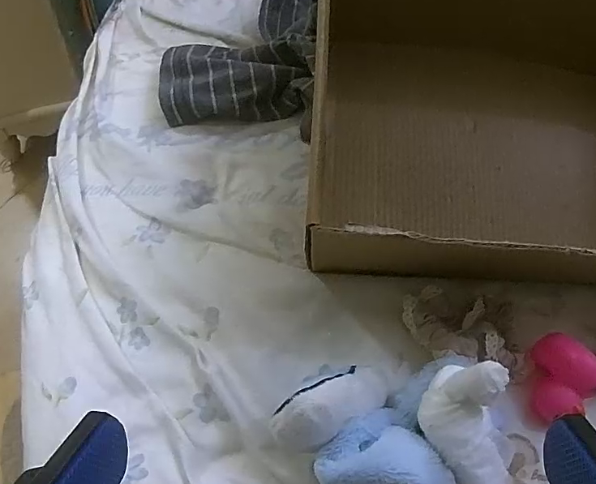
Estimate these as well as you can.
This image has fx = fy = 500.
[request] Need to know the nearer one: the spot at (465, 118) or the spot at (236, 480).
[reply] The spot at (236, 480)
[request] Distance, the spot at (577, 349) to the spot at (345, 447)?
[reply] 5.4 in
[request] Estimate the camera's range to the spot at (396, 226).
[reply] 12.4 in
